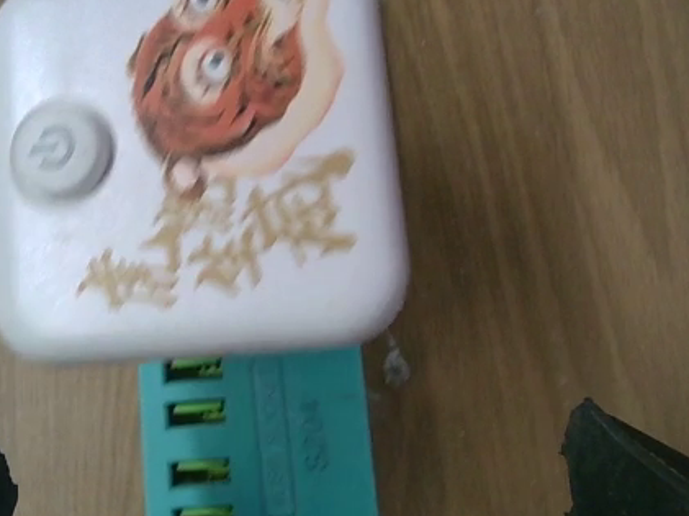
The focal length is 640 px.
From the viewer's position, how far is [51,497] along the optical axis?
162 millimetres

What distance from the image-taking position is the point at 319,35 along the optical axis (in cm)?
8.3

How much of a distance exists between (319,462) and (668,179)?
0.119 meters

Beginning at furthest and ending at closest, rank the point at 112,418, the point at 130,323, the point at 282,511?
the point at 112,418, the point at 282,511, the point at 130,323

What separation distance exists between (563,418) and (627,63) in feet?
0.321

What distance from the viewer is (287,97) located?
82mm

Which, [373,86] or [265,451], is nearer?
[373,86]

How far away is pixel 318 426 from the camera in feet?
0.449

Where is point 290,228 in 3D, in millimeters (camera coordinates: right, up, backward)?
(-7, 4, -80)

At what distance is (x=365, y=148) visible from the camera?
82 mm

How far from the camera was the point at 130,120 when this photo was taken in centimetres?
8.3

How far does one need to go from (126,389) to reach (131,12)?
0.360 ft

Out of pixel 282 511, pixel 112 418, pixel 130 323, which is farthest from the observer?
pixel 112 418

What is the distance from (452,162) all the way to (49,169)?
0.387 ft

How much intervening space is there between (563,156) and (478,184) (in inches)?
0.96

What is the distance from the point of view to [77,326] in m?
0.080

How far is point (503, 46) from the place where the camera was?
18.1 centimetres

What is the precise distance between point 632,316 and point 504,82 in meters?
0.071

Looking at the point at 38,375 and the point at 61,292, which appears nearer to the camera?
the point at 61,292

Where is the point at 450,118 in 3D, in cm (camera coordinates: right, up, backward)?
(2.9, 3.8, -17.8)

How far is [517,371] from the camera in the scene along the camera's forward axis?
17.0 centimetres

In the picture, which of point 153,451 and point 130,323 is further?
point 153,451

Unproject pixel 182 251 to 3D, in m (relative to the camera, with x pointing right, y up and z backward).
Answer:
(-0.021, 0.001, -0.081)
